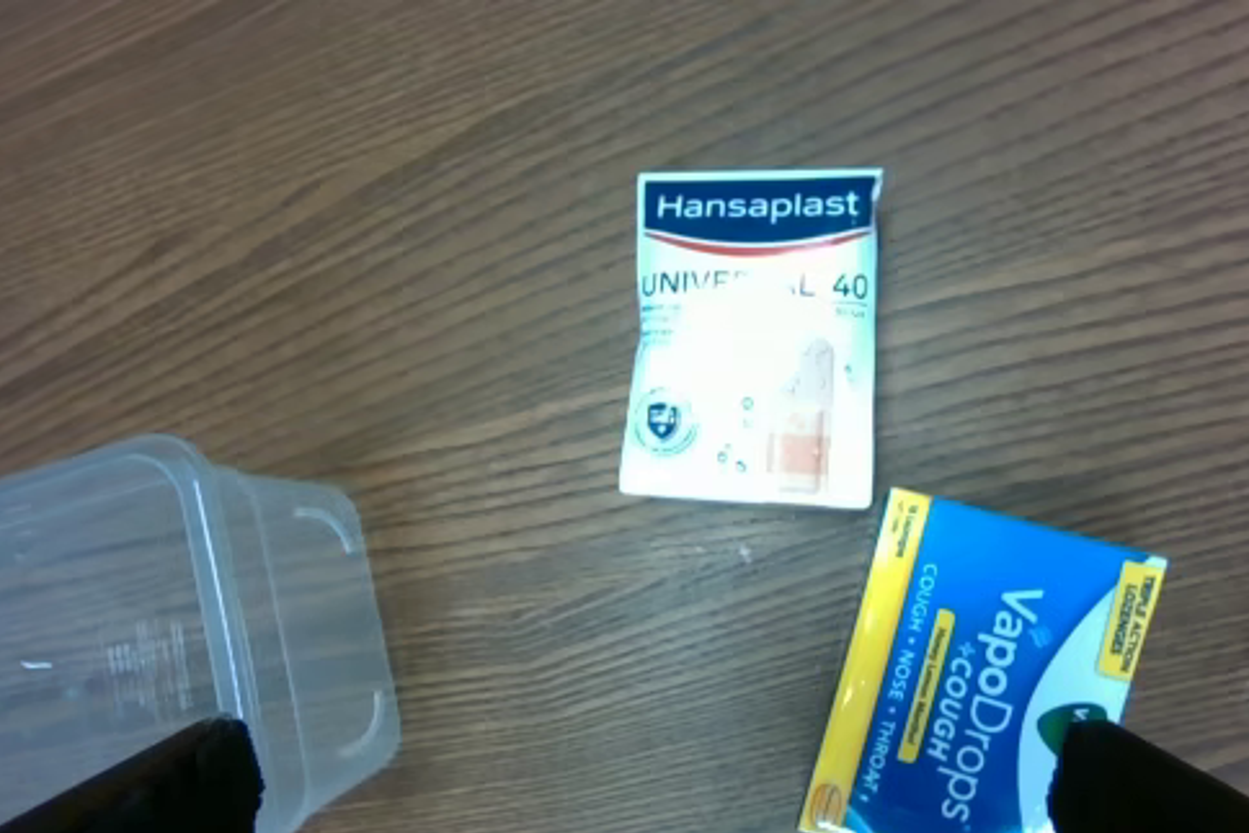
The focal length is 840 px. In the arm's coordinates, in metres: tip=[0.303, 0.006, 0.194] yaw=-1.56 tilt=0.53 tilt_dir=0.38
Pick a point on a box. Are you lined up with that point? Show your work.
Box: at (1007, 604)
Spot straight below the gripper: (763, 596)
Error right in the picture ≈ 0.074 m
Error up in the picture ≈ 0.002 m
Picture right, in the arm's axes = (cos(yaw), sin(yaw)) = (cos(-1.56), sin(-1.56)) = (0.011, -1.000)
Picture up, in the arm's axes = (-sin(yaw), cos(yaw)) = (1.000, 0.011)
Move = error right × picture right + error up × picture up = 0.074 × (0.011, -1.000) + 0.002 × (1.000, 0.011) = (0.003, -0.074) m
New position = tip + move = (0.303, 0.006) + (0.003, -0.074) = (0.306, -0.068) m
Distance to move = √(0.003² + (-0.074)²) = 0.074 m
Lined up (within 0.02 m)? 0.074 ≥ 0.02, so no
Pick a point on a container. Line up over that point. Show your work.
Container: at (125, 594)
Spot straight below the gripper: (763, 596)
Error right in the picture ≈ -0.268 m
Error up in the picture ≈ -0.007 m
Picture right, in the arm's axes = (cos(yaw), sin(yaw)) = (cos(-1.56), sin(-1.56)) = (0.011, -1.000)
Picture up, in the arm's axes = (-sin(yaw), cos(yaw)) = (1.000, 0.011)
Move = error right × picture right + error up × picture up = -0.268 × (0.011, -1.000) + (-0.007) × (1.000, 0.011) = (-0.010, 0.268) m
New position = tip + move = (0.303, 0.006) + (-0.010, 0.268) = (0.293, 0.274) m
Distance to move = √((-0.010)² + 0.268²) = 0.268 m
Lined up before the move (within 0.02 m)? 0.268 ≥ 0.02, so no
